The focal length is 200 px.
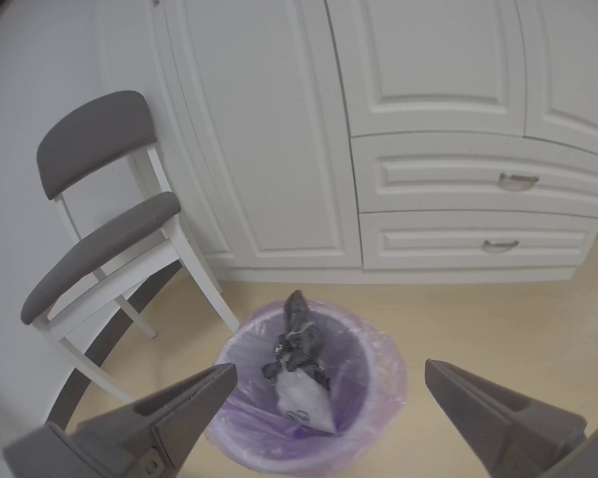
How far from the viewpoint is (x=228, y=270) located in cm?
81.0

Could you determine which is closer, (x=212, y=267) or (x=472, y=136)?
(x=472, y=136)

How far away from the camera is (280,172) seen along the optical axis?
51.5 centimetres

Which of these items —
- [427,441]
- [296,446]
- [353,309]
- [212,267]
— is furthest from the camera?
[212,267]

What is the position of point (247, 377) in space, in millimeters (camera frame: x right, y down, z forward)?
(-87, 212, 276)

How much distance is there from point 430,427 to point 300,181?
2.040 feet

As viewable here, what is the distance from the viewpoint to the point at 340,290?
646 millimetres

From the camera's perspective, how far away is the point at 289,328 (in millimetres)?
273

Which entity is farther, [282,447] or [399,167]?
[399,167]

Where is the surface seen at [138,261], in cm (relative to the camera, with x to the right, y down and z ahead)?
(-26.7, 2.9, 29.4)

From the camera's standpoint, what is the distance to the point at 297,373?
0.863 feet

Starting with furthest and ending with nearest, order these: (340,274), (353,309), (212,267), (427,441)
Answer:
1. (212,267)
2. (340,274)
3. (353,309)
4. (427,441)

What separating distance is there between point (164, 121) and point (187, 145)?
118 millimetres

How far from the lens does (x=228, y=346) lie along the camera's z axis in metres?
0.28

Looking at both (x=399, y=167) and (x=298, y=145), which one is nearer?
(x=399, y=167)

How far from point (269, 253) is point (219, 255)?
221mm

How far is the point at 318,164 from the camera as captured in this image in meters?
0.47

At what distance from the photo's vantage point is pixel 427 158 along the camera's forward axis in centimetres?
37.9

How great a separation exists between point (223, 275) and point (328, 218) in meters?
0.54

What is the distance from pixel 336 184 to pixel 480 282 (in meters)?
0.54

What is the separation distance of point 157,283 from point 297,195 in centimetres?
89.9

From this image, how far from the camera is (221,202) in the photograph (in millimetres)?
625

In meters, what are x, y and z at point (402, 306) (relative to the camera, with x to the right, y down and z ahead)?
(0.296, 0.193, 0.522)
